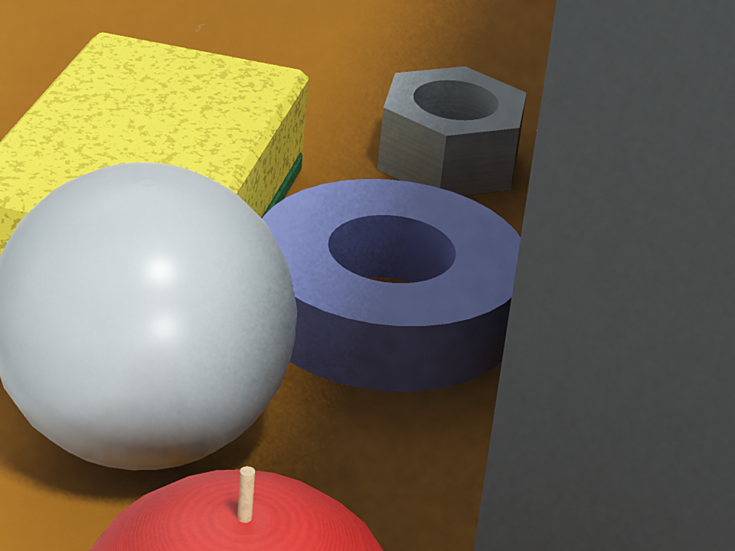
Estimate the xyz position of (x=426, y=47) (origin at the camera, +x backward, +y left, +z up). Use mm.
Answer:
(-617, -19, 74)

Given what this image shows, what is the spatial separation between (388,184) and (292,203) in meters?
0.03

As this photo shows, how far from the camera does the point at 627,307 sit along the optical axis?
28.6 cm

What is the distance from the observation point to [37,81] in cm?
57.4

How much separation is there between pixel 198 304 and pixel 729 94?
150 mm

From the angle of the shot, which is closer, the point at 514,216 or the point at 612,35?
the point at 612,35

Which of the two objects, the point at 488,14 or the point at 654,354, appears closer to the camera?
the point at 654,354

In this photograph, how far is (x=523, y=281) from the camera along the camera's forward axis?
28.8 cm

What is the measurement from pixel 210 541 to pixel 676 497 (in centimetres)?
7.8

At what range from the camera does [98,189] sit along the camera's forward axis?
396 mm

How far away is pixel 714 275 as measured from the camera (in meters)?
0.28

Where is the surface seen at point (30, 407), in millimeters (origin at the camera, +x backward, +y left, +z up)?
(-399, 70, -28)

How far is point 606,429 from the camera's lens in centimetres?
29.8

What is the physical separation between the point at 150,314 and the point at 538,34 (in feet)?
0.93

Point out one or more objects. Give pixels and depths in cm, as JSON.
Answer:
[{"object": "nut", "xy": [452, 143], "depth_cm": 52.6}, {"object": "ball", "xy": [144, 316], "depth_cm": 38.2}]

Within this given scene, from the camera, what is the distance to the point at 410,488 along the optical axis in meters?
0.43

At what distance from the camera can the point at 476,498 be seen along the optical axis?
0.42 meters

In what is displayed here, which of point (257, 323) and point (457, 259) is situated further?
point (457, 259)
